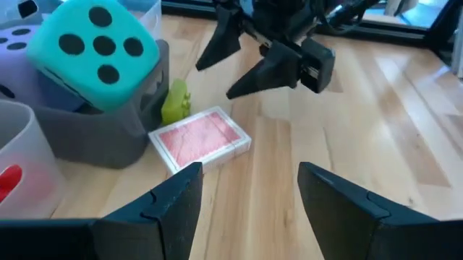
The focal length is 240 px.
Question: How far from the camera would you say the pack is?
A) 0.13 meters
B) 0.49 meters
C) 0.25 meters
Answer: C

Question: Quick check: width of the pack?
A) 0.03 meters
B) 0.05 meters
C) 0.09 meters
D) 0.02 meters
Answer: C

